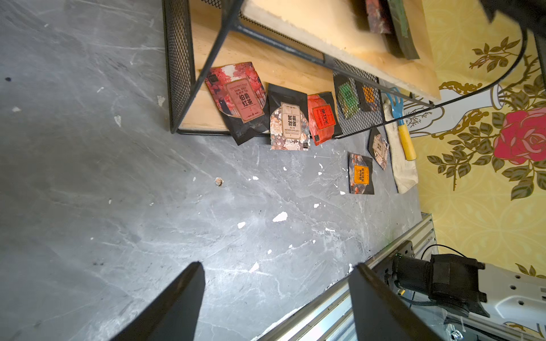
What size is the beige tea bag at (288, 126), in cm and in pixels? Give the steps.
True size: about 8.9 cm
Edge pixels: (287, 88), (290, 149)
Size in the image = sqrt((290 - 287)^2 + (149 - 88)^2) = 61 px
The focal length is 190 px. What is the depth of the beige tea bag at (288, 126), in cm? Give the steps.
Distance = focal length * true size / size in the image = 190 * 8.9 / 61 = 27.7 cm
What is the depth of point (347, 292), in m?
0.34
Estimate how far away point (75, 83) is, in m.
0.17
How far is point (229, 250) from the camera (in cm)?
22.8
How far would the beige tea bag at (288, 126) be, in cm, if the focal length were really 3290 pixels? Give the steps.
Distance = focal length * true size / size in the image = 3290 * 8.9 / 61 = 480.0 cm
